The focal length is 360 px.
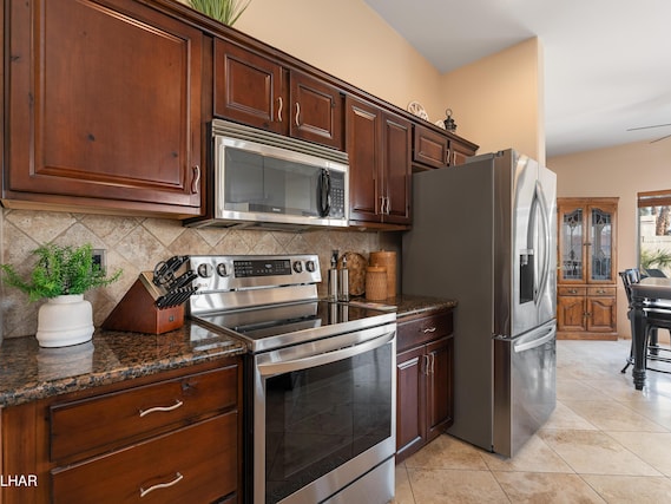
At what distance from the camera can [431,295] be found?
2.47 meters

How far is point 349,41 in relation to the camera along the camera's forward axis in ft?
8.66

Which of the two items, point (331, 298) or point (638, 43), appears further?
point (638, 43)

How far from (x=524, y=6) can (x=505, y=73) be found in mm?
593

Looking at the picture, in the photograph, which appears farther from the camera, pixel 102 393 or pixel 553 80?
pixel 553 80

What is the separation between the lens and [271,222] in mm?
1664

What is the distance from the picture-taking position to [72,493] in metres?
0.90

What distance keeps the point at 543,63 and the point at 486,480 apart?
123 inches

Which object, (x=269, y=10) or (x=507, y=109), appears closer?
(x=269, y=10)

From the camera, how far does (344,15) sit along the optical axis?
102 inches

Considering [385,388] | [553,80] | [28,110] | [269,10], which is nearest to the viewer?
[28,110]

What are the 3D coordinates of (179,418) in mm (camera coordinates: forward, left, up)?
(1081, 468, -500)

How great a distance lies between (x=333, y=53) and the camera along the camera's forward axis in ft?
8.25

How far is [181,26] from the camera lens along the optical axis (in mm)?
1392

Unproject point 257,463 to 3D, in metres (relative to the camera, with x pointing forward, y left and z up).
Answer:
(1.23, 0.27, -0.72)

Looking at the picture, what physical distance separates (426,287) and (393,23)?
2.15 metres

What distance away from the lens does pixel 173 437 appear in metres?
1.07

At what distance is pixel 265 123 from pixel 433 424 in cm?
193

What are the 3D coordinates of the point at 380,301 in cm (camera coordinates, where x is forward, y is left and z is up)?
(231, -28, -31)

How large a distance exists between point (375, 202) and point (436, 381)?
45.6 inches

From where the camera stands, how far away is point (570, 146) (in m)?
5.55

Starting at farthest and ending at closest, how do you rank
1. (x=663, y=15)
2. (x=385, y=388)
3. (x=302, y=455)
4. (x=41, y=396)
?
1. (x=663, y=15)
2. (x=385, y=388)
3. (x=302, y=455)
4. (x=41, y=396)

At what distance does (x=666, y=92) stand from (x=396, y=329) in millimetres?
4206
